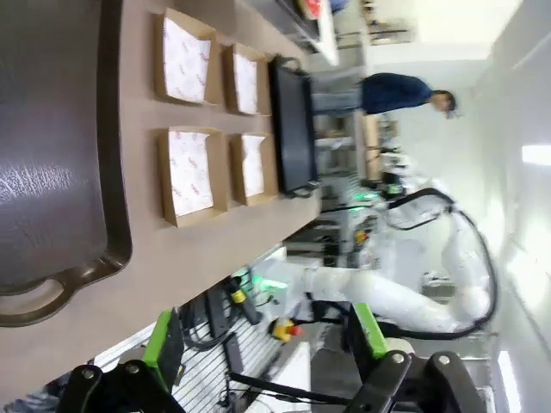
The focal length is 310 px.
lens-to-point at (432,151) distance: 4.29m
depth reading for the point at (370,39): 4.15m
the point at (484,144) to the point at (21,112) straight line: 5.13m
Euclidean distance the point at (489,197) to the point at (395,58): 2.51m
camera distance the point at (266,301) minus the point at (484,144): -2.94m
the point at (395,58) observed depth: 4.02m
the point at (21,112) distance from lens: 0.23m
